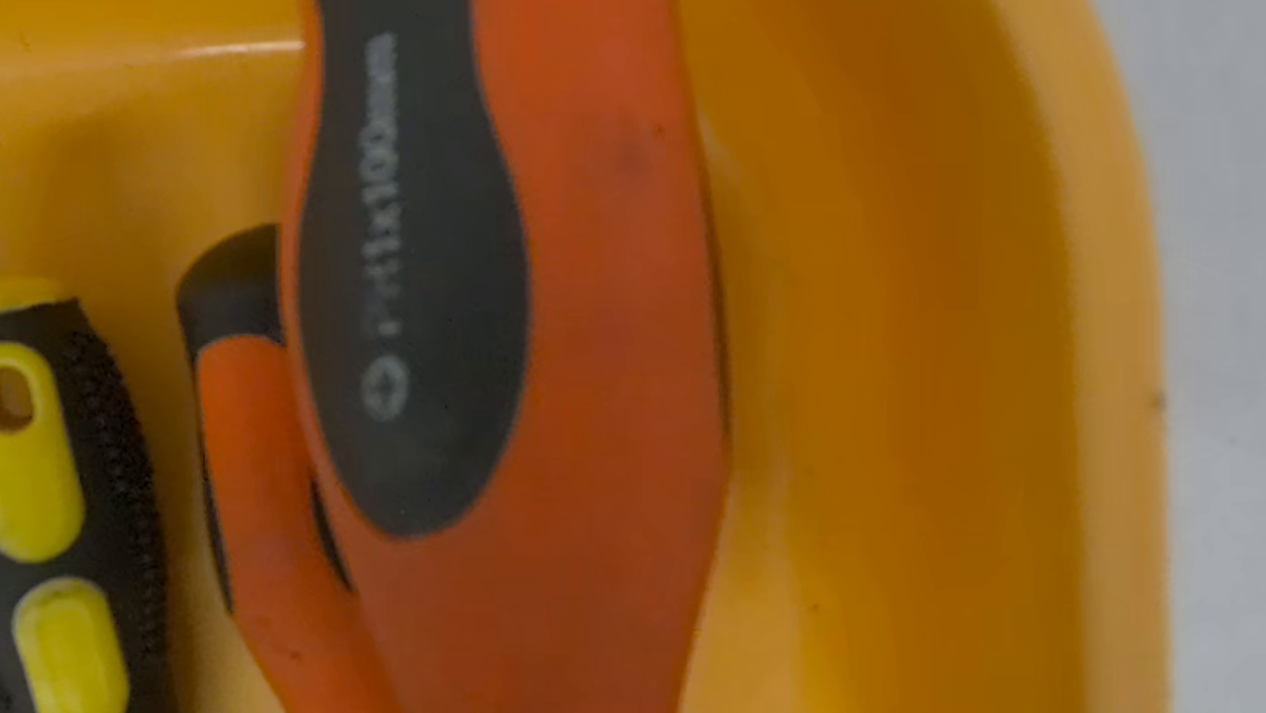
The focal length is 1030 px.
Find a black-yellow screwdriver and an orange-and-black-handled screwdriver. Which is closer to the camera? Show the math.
Black-yellow screwdriver: pixel (28, 439), depth ≈ 11.5 cm
Orange-and-black-handled screwdriver: pixel (496, 266), depth ≈ 6.5 cm
Compare the depths: 6.5 < 11.5
Closer to the camera: orange-and-black-handled screwdriver
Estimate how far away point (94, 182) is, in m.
0.136
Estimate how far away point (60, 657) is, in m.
0.117
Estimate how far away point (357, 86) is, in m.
0.069
